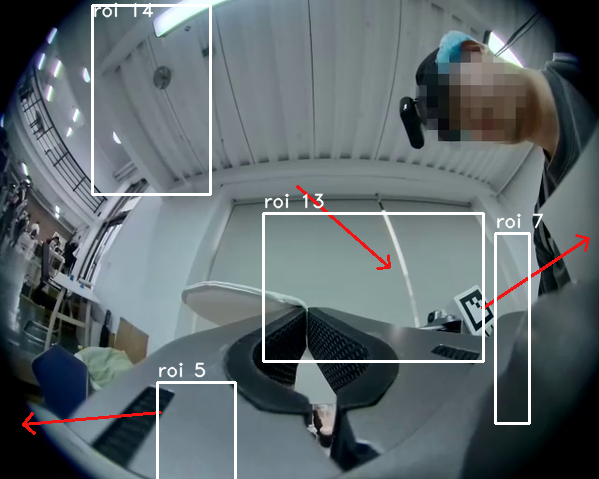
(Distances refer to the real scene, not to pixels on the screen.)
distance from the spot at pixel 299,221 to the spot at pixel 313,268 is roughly 490 mm
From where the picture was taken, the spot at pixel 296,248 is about 1171 mm away.
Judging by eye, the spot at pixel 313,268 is 1066 mm from the camera.
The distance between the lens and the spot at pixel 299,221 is 1323 mm.
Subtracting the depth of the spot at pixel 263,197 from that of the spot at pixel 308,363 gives -776 mm.
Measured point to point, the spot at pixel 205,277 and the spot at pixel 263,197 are 999 mm apart.
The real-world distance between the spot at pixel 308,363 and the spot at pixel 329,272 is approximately 648 mm.
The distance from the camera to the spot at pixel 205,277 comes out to 1055 mm.
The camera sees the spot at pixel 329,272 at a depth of 1040 mm.
